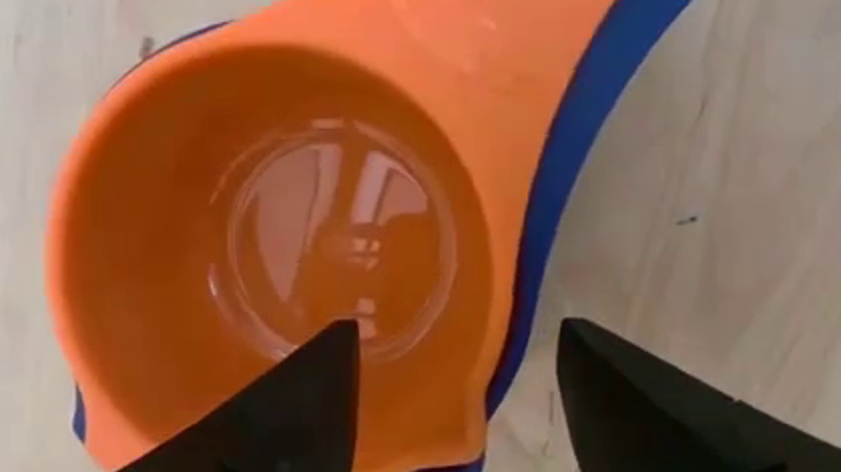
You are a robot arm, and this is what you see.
> Determine the displacement, expressed in the gripper frame, that brings the fingertips to the orange measuring cup at [282, 221]. (Unit: millimeters) A rough figure will do. Answer in a sentence.
The fingertips need to go 35 millimetres to the left, 15 millimetres up and 29 millimetres forward.
